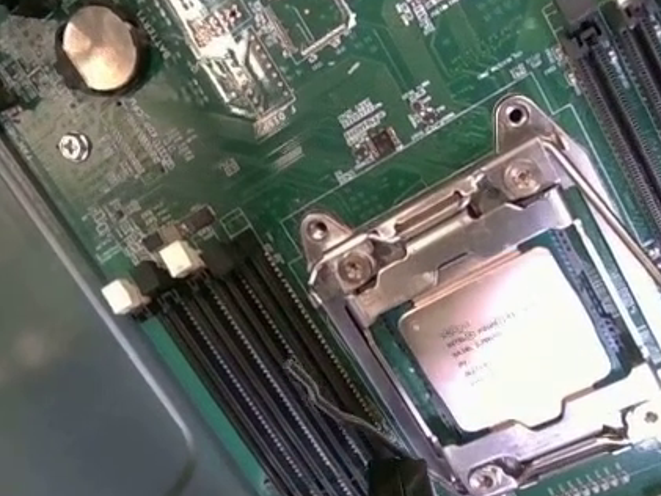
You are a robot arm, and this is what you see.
Prompt: What depth does the camera see the green motherboard near x=321, y=93 at?
Response: Depth: 15.3 centimeters.

Prompt: Quick one: depth of the cpu near x=522, y=341?
Response: That's 15.1 centimeters.

Prompt: What's the z-distance of the spot at pixel x=132, y=342 from the camera?
Response: 17.8 centimeters from the camera.

